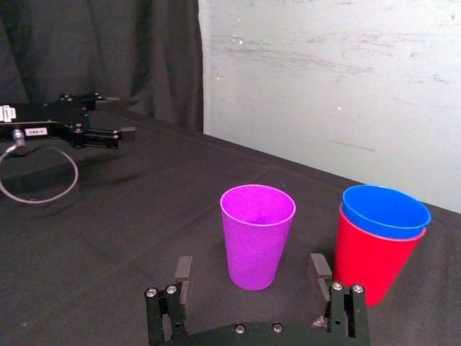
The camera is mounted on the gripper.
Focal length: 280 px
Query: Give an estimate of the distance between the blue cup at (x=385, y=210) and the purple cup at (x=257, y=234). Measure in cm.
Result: 12.6 cm
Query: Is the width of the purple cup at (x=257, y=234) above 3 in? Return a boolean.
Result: false
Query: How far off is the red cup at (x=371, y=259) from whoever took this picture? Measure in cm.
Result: 21.7 cm
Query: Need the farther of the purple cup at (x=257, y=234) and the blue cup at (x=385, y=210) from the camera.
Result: the blue cup
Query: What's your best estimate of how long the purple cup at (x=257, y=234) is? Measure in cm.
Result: 9.5 cm
